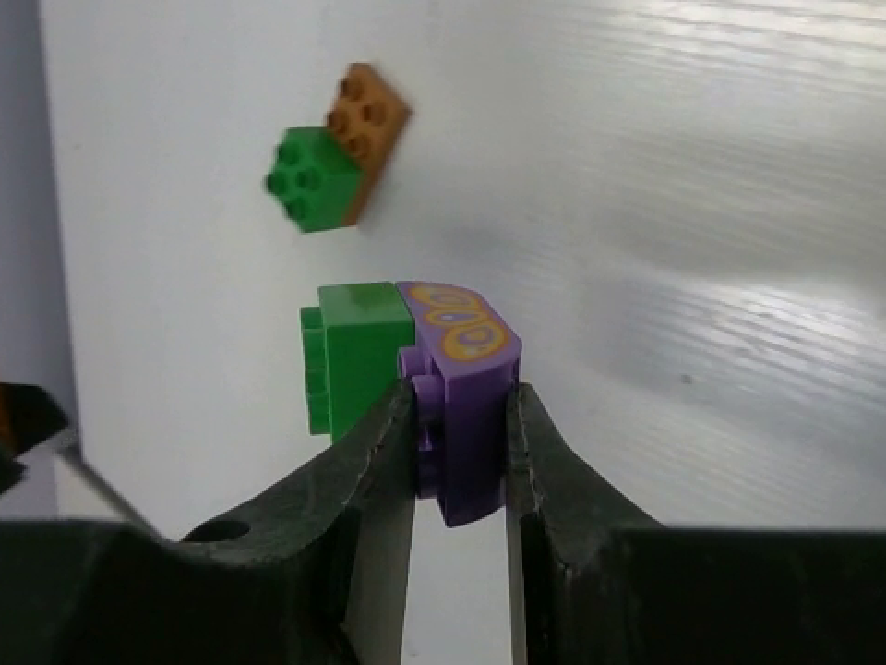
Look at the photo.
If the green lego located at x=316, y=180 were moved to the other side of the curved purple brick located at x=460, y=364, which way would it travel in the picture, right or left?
right

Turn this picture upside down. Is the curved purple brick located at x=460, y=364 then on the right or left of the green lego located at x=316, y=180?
left

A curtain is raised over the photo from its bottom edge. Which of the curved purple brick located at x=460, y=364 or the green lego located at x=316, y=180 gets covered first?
the curved purple brick

